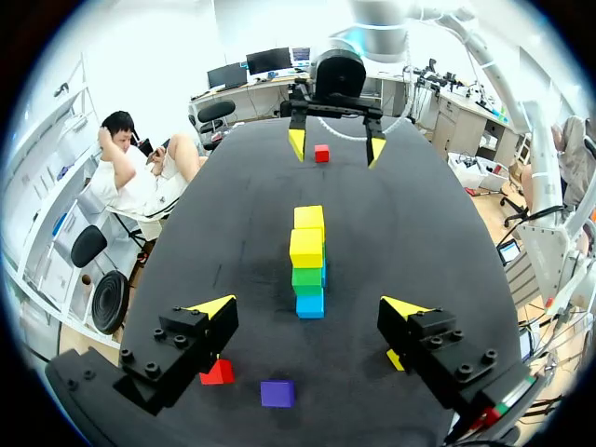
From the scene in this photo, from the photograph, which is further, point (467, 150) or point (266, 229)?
point (467, 150)

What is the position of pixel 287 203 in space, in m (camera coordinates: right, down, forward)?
(-0.036, -0.045, 0.357)

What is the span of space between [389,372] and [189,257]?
13.71 inches

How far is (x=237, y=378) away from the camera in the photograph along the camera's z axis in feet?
0.579

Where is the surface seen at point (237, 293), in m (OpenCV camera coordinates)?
(-0.097, 0.092, 0.252)

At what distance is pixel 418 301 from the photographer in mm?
221

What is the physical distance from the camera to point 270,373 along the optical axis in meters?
0.182

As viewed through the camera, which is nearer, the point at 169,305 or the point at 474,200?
the point at 169,305

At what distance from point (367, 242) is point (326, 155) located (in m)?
0.232

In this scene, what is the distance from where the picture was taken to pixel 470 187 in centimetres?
140.3

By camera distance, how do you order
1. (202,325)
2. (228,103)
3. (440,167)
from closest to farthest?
(202,325) → (440,167) → (228,103)

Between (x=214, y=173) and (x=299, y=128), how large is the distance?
1.063ft

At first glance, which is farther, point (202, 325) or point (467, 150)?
point (467, 150)

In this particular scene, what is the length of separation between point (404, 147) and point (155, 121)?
7.801ft

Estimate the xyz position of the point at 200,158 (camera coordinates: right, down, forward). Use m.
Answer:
(-0.659, -0.429, 1.035)

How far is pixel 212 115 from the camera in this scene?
123.6 centimetres

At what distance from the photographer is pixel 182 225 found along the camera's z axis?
347mm

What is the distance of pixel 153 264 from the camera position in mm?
291

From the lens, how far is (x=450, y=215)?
0.306 m

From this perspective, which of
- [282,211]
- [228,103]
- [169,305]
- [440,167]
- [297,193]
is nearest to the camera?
[169,305]

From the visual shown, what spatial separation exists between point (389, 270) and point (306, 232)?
0.463 feet

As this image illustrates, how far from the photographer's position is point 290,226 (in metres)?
0.321

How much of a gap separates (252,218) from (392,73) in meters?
2.861
